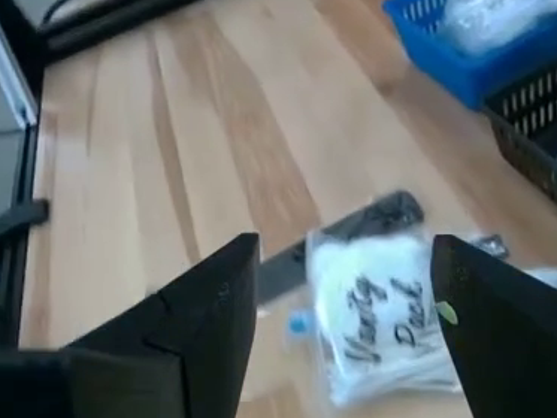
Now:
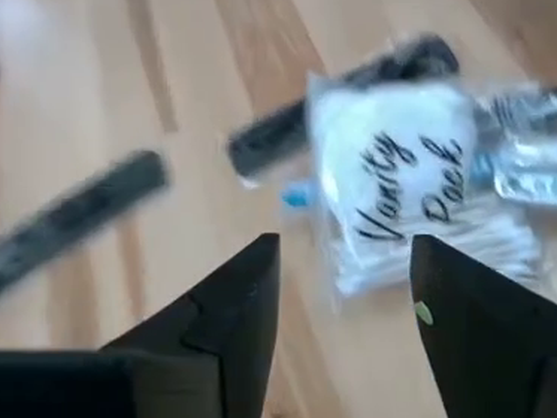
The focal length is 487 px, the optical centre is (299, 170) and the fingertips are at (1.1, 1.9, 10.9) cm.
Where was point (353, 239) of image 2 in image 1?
[342, 360]
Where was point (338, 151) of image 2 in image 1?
[329, 289]
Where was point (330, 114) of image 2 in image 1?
[323, 260]
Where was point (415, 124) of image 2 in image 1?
[386, 268]
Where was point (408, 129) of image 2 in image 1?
[381, 272]
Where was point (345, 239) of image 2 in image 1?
[335, 360]
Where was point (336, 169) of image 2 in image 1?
[328, 303]
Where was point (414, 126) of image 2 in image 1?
[385, 270]
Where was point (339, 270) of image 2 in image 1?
[331, 386]
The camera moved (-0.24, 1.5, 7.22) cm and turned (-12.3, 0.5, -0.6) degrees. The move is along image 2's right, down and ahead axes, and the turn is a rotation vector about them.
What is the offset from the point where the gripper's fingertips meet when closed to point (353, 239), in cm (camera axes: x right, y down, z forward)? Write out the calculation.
Match in image 1: (342, 360)
Lens distortion: small
Without the rotation = (342, 360) rotated by (12.3, -0.5, 0.6) degrees = (334, 248)
Parallax in x = 334 - 353 = -19 px
Pixels from centre = 334 - 299 = 35 px
Depth = (focal length * move right - pixels from centre * move ahead) / parallax = (487 * (-0.24) - 35 * 7.22) / (-19) = (-116.88 - 252.7) / (-19) = -369.58 / (-19) = 19.5 cm
Right of the camera = (x - centre x) * depth / focal length = (353 - 299) * 19.5 / 487 = 2.2 cm
Down from the camera = (y - centre y) * depth / focal length = (239 - 170) * 19.5 / 487 = 2.8 cm
From the fingertips = (right, down, depth) - fingertips = (2.2, 2.8, 19.5) - (1.1, 1.9, 10.9) = (1.1, 0.9, 8.6) cm
If I closed now, would that point be between the fingertips? no
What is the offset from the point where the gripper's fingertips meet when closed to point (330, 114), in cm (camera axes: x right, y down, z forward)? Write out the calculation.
Match in image 1: (323, 260)
Lens distortion: small
Without the rotation = (323, 260) rotated by (12.3, -0.5, 0.6) degrees = (318, 155)
Parallax in y = 155 - 114 = 41 px
Pixels from centre = 155 - 170 = -15 px
Depth = (focal length * move down - pixels from centre * move ahead) / parallax = (487 * 1.5 - (-15) * 7.22) / 41 = (730.5 - (-108.3)) / 41 = 838.8 / 41 = 20.5 cm
Right of the camera = (x - centre x) * depth / focal length = (330 - 299) * 20.5 / 487 = 1.3 cm
Down from the camera = (y - centre y) * depth / focal length = (114 - 170) * 20.5 / 487 = -2.4 cm
From the fingertips = (right, down, depth) - fingertips = (1.3, -2.4, 20.5) - (1.1, 1.9, 10.9) = (0.2, -4.3, 9.6) cm
If I closed now, would that point be between the fingertips? no
